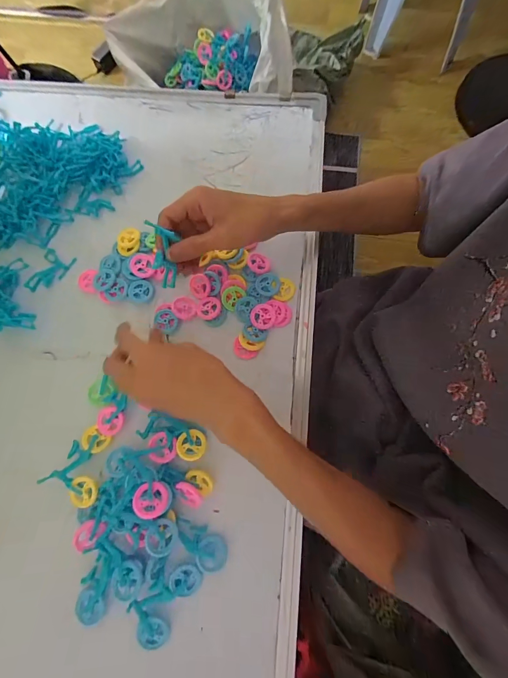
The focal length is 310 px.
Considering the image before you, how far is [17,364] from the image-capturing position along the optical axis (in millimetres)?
364

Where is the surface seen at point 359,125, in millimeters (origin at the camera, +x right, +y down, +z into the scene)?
(354, -721, 1006)

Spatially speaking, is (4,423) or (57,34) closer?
(4,423)

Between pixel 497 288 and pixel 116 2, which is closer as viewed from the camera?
pixel 497 288

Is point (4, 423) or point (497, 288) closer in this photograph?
point (497, 288)

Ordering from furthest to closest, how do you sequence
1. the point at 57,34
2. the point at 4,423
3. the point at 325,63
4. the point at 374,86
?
1. the point at 57,34
2. the point at 374,86
3. the point at 325,63
4. the point at 4,423

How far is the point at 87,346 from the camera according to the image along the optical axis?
0.370 m

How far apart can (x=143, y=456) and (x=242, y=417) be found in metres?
0.121

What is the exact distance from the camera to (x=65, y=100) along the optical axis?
1.469ft

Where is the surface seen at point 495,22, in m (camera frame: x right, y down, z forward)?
(0.792, -1.039, 0.966)

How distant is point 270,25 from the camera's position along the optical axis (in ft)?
1.690

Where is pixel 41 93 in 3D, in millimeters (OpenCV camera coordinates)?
(-325, -375, 450)

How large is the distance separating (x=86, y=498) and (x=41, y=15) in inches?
67.08

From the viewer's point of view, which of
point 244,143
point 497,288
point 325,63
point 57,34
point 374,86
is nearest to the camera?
point 497,288

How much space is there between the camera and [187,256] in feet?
0.952

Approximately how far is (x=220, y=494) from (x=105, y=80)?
1.376 metres

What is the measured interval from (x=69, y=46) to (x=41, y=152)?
1153mm

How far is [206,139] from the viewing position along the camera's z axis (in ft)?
1.414

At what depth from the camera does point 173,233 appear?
0.273 m

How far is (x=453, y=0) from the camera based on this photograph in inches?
38.27

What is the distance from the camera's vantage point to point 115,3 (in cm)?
107.8

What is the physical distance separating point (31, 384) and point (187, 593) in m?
0.276

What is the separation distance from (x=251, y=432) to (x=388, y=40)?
1.440 meters
